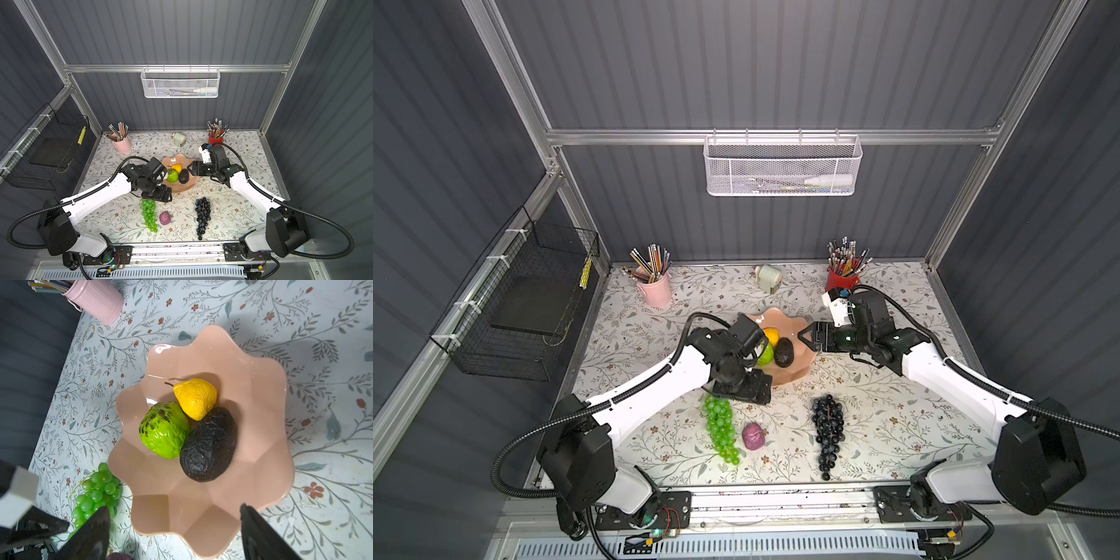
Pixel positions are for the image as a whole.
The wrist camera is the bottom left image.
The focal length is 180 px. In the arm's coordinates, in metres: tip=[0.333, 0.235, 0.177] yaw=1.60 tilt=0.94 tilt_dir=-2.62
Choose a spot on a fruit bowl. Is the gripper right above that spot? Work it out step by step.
Fruit bowl: pixel (263, 423)
Where the gripper would land: (238, 496)
Error right in the picture ≈ 0.036 m
Error up in the picture ≈ 0.072 m
Picture right, in the arm's axes = (cos(yaw), sin(yaw)) = (cos(1.60), sin(1.60)) = (-0.029, 1.000)
Picture up, in the arm's axes = (-sin(yaw), cos(yaw)) = (-1.000, -0.029)
Move = error right * picture right + error up * picture up = 0.036 * (-0.029, 1.000) + 0.072 * (-1.000, -0.029) = (-0.073, 0.034) m
New position = tip + move = (0.333, 0.235) + (-0.073, 0.034) = (0.260, 0.269) m
Distance to move = sqrt((-0.073)^2 + 0.034^2) = 0.081 m
Lined up (within 0.02 m)? 0.081 >= 0.02, so no
